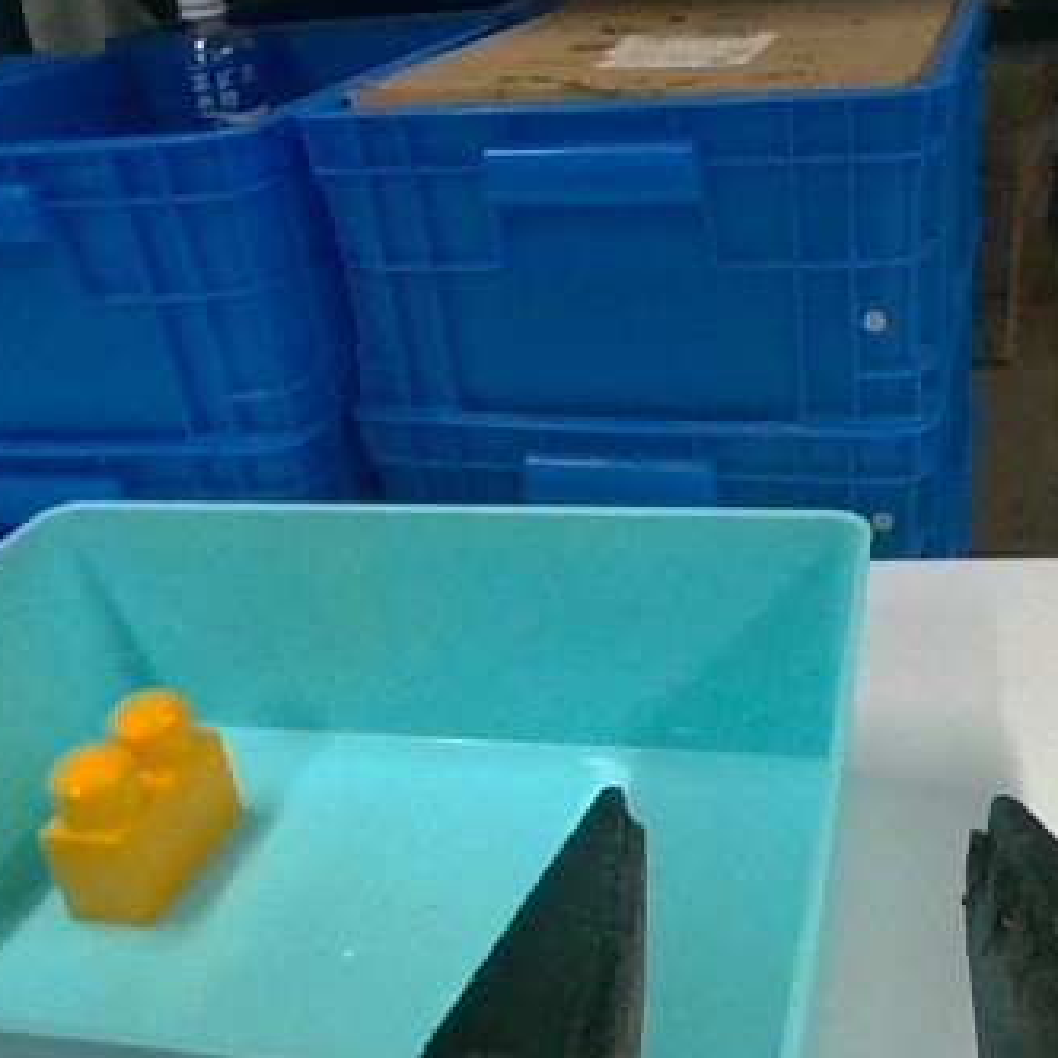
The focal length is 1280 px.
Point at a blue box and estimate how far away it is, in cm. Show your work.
Location: (747, 253)
Endpoints: (645, 101), (692, 419)
Size in the image = sqrt((692 - 645)**2 + (419 - 101)**2) = 321 px
Actual size ~ 15.4 cm
Distance = focal length * actual size / size in the image = 1280 * 15.4 / 321 = 61.4 cm
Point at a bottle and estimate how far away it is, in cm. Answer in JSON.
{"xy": [224, 74], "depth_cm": 89.2}
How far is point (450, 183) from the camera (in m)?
0.60
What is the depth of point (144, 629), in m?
0.49
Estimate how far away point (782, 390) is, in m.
0.62
